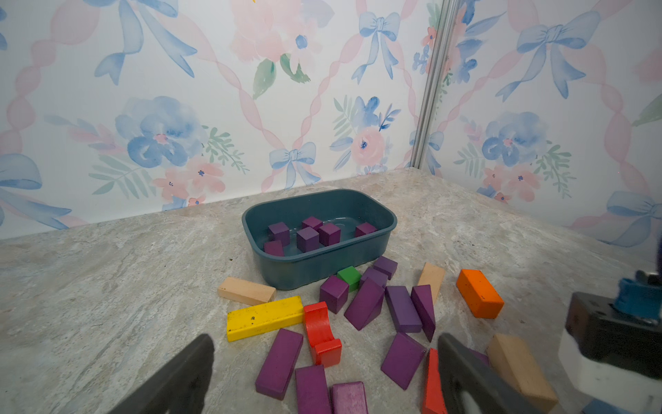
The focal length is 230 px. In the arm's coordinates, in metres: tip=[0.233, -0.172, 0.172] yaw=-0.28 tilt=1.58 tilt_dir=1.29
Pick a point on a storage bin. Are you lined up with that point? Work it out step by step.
Storage bin: at (322, 266)
Where the gripper would land if lowered vertically: below the picture
Gap right in the picture ≈ -0.001 m
Gap up in the picture ≈ 0.199 m
Picture right, in the arm's axes = (cos(yaw), sin(yaw)) = (cos(-0.28), sin(-0.28)) = (0.961, -0.276)
Picture up, in the arm's axes = (-sin(yaw), cos(yaw)) = (0.276, 0.961)
Move = gap right × picture right + gap up × picture up = -0.001 × (0.961, -0.276) + 0.199 × (0.276, 0.961) = (0.054, 0.192) m
Goal = tip + move = (0.233, -0.172) + (0.054, 0.192) = (0.287, 0.020) m
Distance to move = √(0.054² + 0.192²) = 0.199 m
Lined up (within 0.02 m)? 0.199 ≥ 0.02, so no
